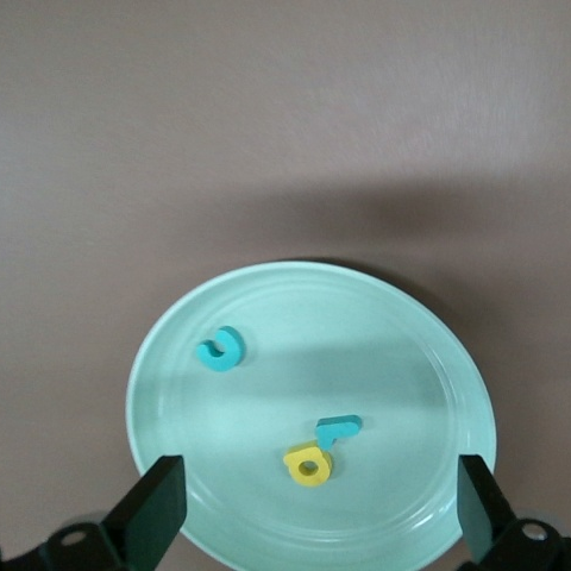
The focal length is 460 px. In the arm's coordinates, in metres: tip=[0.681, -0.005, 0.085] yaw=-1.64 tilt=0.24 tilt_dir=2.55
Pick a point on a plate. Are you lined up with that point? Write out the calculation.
Plate: pixel (339, 344)
Going straight down, the gripper lands at: (352, 359)
Gap right in the picture: about -0.008 m
Gap up in the picture: about 0.008 m
Picture right, in the arm's axes = (cos(yaw), sin(yaw)) = (cos(-1.64), sin(-1.64)) = (-0.069, -0.998)
Picture up, in the arm's axes = (-sin(yaw), cos(yaw)) = (0.998, -0.069)
Move = gap right * picture right + gap up * picture up = -0.008 * (-0.069, -0.998) + 0.008 * (0.998, -0.069) = (0.009, 0.007) m
Target = tip + move = (0.681, -0.005) + (0.009, 0.007) = (0.690, 0.002) m
Length of the move = sqrt(0.009^2 + 0.007^2) = 0.011 m
Lined up (within 0.02 m)? 0.011 < 0.02, so yes
